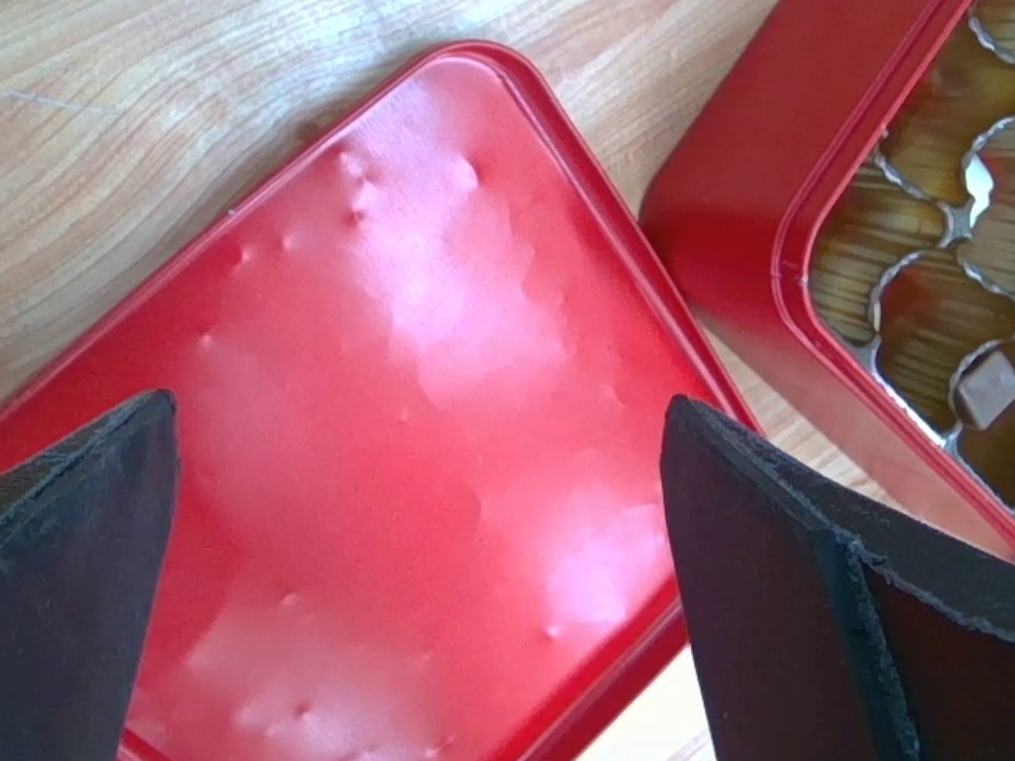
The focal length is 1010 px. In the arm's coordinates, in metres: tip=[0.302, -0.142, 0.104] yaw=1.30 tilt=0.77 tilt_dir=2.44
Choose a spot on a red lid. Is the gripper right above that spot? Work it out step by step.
Red lid: at (418, 341)
Where the gripper would land: (269, 308)
Offset right in the picture ≈ 0.037 m
Offset up in the picture ≈ -0.011 m
Picture right, in the arm's axes = (cos(yaw), sin(yaw)) = (cos(1.30), sin(1.30)) = (0.267, 0.964)
Picture up, in the arm's axes = (-sin(yaw), cos(yaw)) = (-0.964, 0.267)
Move = offset right × picture right + offset up × picture up = 0.037 × (0.267, 0.964) + (-0.011) × (-0.964, 0.267) = (0.020, 0.033) m
Target = tip + move = (0.302, -0.142) + (0.020, 0.033) = (0.322, -0.109) m
Distance to move = √(0.020² + 0.033²) = 0.039 m
Lined up (within 0.02 m)? 0.039 ≥ 0.02, so no
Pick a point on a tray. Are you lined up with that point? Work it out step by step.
Tray: at (1008, 249)
Where the gripper would land: (269, 308)
Offset right in the picture ≈ 0.207 m
Offset up in the picture ≈ 0.009 m
Picture right, in the arm's axes = (cos(yaw), sin(yaw)) = (cos(1.30), sin(1.30)) = (0.267, 0.964)
Picture up, in the arm's axes = (-sin(yaw), cos(yaw)) = (-0.964, 0.267)
Move = offset right × picture right + offset up × picture up = 0.207 × (0.267, 0.964) + 0.009 × (-0.964, 0.267) = (0.047, 0.202) m
Target = tip + move = (0.302, -0.142) + (0.047, 0.202) = (0.349, 0.060) m
Distance to move = √(0.047² + 0.202²) = 0.207 m
Lined up (within 0.02 m)? 0.207 ≥ 0.02, so no
